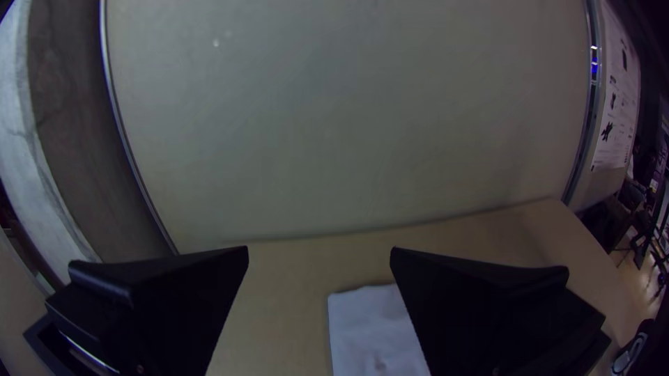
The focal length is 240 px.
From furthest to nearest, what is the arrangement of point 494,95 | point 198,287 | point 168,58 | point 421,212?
point 421,212 > point 494,95 > point 168,58 > point 198,287

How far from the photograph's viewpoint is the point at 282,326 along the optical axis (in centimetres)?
39.1

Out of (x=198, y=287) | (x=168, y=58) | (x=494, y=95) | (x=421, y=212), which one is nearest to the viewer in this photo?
(x=198, y=287)

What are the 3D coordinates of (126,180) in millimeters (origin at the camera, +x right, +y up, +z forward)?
(-470, 25, 449)

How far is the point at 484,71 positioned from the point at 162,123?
735 millimetres

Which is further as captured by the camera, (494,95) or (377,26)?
(494,95)

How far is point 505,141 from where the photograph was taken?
500mm

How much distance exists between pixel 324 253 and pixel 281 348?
0.792 feet

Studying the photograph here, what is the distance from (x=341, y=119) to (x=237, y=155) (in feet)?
0.76

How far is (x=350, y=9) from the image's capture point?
1.142 ft

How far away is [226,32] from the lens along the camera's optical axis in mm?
350

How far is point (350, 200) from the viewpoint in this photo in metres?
0.57

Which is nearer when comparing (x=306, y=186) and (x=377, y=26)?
(x=377, y=26)

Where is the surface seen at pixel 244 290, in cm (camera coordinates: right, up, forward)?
(-15.6, -21.1, 46.1)

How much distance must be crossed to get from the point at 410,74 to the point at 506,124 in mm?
322

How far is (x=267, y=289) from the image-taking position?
0.46 metres

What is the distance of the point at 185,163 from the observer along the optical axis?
19.18 inches

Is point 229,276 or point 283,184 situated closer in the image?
point 229,276

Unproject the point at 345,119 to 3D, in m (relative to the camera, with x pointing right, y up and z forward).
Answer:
(0.053, 0.143, 0.466)

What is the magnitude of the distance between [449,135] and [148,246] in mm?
816

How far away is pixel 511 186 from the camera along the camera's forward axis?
0.58 m

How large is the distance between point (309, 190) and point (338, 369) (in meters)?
0.38

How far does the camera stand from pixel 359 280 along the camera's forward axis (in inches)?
18.37
